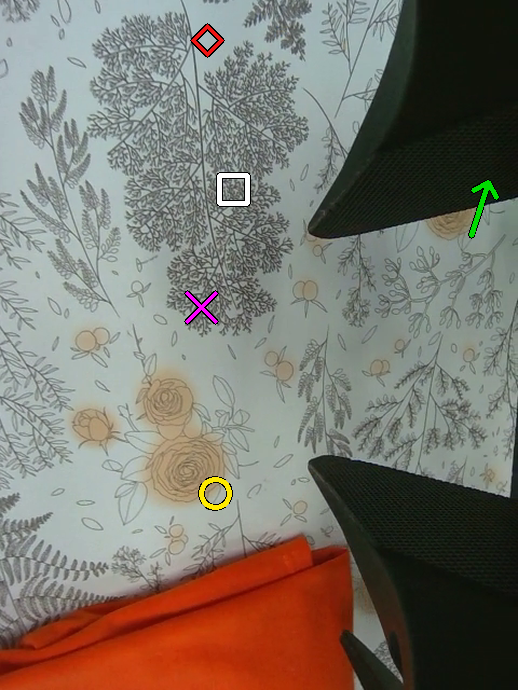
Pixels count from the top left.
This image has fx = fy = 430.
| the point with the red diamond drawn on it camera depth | 20.1 centimetres |
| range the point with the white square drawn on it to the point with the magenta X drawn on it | 6.3 centimetres |
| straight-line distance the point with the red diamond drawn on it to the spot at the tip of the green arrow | 16.8 centimetres |
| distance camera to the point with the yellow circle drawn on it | 24.4 centimetres |
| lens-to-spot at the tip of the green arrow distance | 9.9 centimetres |
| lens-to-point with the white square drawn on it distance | 21.7 centimetres |
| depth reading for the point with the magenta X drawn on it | 22.3 centimetres |
